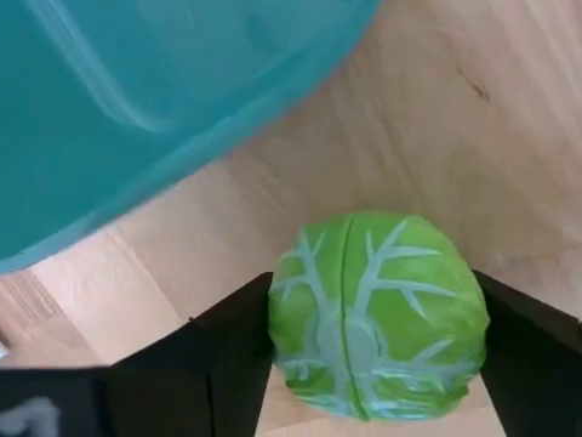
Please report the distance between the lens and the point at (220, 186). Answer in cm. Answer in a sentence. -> Relative to the camera, the point at (220, 186) sits at a depth of 11.8 centimetres.
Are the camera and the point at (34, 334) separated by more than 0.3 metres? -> no
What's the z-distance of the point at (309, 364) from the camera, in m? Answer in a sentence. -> The point at (309, 364) sits 0.080 metres from the camera.
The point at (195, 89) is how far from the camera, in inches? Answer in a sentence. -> The distance between the lens and the point at (195, 89) is 4.1 inches.
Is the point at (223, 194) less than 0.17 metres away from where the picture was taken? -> yes
